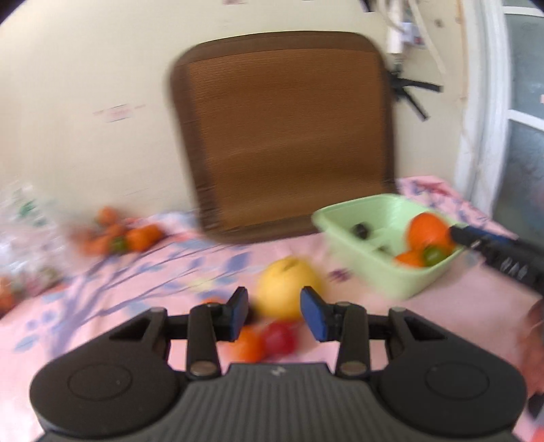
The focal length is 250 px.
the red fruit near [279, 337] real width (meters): 0.028
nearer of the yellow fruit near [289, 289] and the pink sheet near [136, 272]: yellow fruit
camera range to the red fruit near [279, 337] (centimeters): 18.7
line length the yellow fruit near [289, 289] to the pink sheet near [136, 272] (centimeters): 22.3
